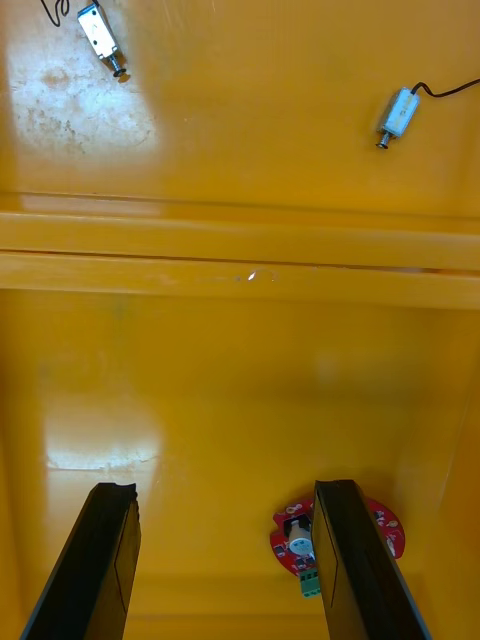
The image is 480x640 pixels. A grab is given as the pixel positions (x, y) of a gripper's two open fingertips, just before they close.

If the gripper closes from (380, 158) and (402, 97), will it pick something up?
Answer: No

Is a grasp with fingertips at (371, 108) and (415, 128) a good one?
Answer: Yes

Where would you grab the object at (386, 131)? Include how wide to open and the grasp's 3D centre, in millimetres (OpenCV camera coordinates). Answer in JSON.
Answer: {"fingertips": [[364, 106], [419, 135]], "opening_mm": 34, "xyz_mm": [84, -98, 202]}

